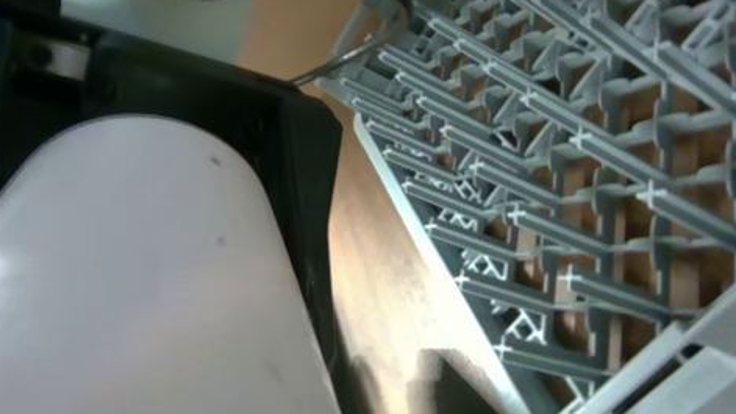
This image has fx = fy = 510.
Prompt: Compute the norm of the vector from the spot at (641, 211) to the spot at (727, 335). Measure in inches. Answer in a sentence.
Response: My estimate is 5.5 in.

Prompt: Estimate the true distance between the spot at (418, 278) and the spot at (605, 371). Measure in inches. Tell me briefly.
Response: ~8.2 in

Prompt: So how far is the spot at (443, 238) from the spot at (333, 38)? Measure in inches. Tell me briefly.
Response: Just about 19.9 in.

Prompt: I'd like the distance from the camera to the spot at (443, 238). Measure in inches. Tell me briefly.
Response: Somewhere near 15.1 in.

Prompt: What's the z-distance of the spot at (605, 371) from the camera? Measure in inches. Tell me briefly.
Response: 12.6 in.

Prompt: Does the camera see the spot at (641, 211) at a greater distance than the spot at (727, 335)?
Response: Yes.

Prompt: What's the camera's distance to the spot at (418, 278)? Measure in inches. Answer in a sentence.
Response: The spot at (418, 278) sits about 19.9 in away.

